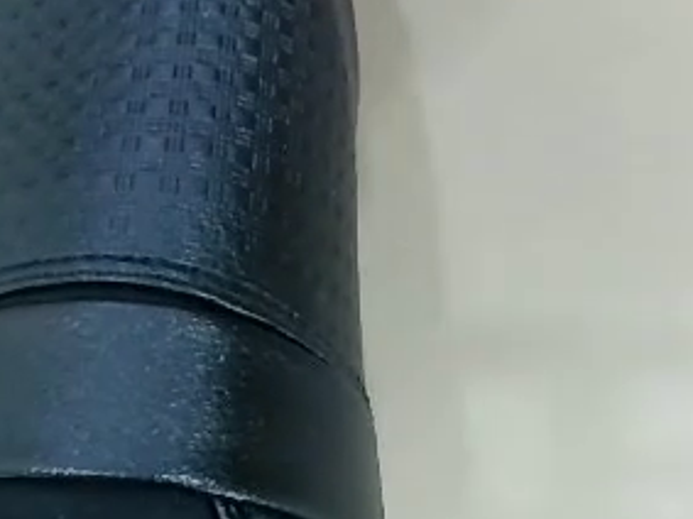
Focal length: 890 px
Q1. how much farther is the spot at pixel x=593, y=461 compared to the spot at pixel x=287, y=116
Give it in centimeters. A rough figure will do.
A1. around 12 centimetres

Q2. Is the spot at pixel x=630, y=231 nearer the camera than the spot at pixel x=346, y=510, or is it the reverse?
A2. the spot at pixel x=346, y=510

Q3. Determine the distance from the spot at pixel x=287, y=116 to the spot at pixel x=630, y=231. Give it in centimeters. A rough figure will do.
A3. around 14 centimetres

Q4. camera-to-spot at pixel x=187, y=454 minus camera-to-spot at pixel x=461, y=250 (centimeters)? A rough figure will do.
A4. around -15 centimetres

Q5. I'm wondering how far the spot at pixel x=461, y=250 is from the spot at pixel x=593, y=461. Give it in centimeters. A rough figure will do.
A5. around 7 centimetres

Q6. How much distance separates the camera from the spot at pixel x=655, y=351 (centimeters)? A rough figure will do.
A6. around 24 centimetres

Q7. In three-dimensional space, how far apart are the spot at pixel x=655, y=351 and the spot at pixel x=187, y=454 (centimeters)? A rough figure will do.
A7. around 18 centimetres

